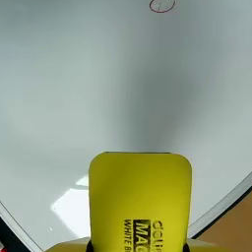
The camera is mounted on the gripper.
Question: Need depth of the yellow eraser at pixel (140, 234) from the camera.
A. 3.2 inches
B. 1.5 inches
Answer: A. 3.2 inches

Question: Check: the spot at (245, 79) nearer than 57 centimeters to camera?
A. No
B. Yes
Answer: B. Yes

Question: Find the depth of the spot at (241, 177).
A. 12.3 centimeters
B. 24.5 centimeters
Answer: B. 24.5 centimeters

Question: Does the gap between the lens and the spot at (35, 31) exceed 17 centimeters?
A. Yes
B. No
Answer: A. Yes

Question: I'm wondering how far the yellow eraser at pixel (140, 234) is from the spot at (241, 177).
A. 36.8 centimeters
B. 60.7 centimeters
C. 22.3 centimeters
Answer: C. 22.3 centimeters

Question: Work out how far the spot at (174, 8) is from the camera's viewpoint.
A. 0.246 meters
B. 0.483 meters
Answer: A. 0.246 meters

